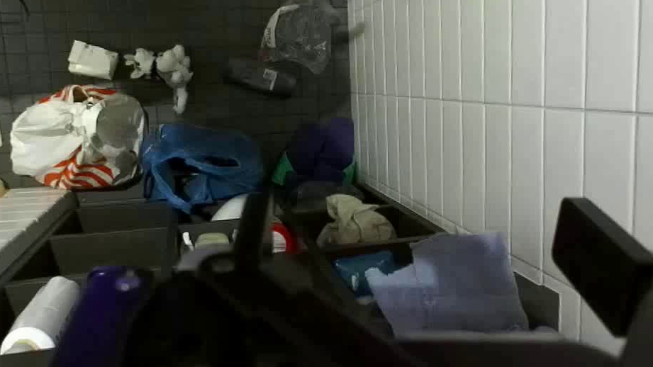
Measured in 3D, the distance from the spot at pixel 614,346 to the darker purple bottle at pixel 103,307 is 70 centimetres.
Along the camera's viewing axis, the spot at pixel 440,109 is 103 centimetres out.
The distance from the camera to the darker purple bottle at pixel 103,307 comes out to 10 centimetres.
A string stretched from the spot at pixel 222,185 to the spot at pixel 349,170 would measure 45 centimetres.
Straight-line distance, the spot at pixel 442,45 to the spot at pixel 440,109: 12 centimetres.
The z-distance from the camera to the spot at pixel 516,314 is 67 centimetres.
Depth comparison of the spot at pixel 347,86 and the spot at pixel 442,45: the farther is the spot at pixel 347,86.
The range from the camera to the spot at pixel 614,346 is 65 centimetres.
